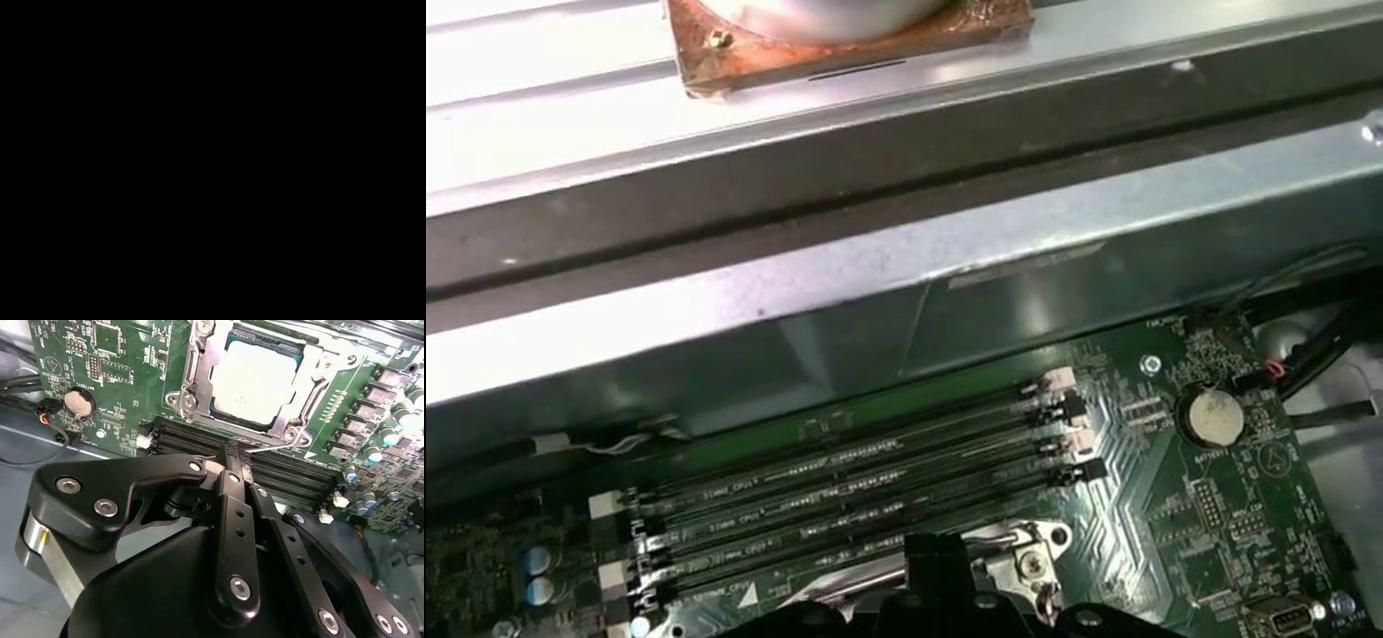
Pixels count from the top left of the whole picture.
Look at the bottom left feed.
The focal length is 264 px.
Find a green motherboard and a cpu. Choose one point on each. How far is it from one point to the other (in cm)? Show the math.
Green motherboard: pixel (112, 359), depth ≈ 16.7 cm
Cpu: pixel (254, 381), depth ≈ 15.2 cm
Difference in the image plane ≈ 9.0 cm
Depth difference = 16.7 − 15.2 = 1.5 cm
Total distance = √(difference in the image plane² + depth difference²) = √(9.0² + 1.5²) = 9.1 cm
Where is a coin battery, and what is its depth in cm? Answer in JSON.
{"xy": [79, 403], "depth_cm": 18.6}
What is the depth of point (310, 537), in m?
0.108
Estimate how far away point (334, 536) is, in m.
0.211
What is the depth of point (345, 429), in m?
0.167
